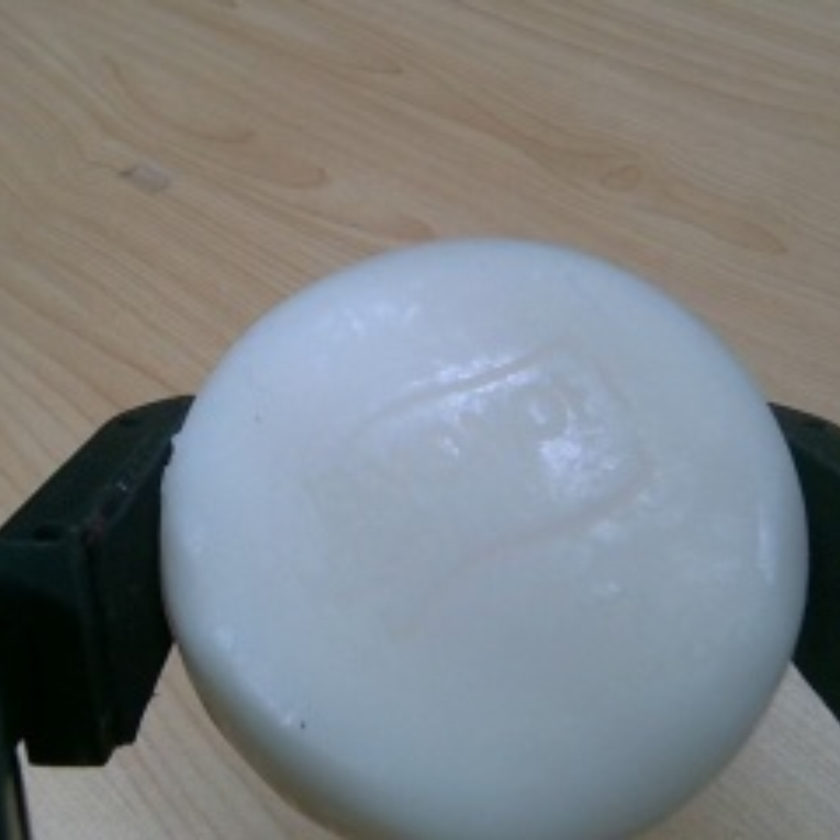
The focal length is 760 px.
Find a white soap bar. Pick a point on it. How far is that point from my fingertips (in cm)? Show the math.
Where the fingertips would meet: at (457, 463), depth: about 11.2 cm
White soap bar: at (484, 519), depth: about 7.1 cm
Ahead = object depth - fingertip depth = 7.1 - 11.2 = -4.1 cm
Right of the fingertips: about -0.1 cm
Down from the fingertips: about 0.3 cm
Distance = sqrt(ahead^2 + right^2 + down^2) = sqrt((-4.1)^2 + (-0.1)^2 + 0.3^2) = 4.1 cm
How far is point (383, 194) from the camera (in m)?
0.271
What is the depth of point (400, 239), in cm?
25.9
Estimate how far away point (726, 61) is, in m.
0.284
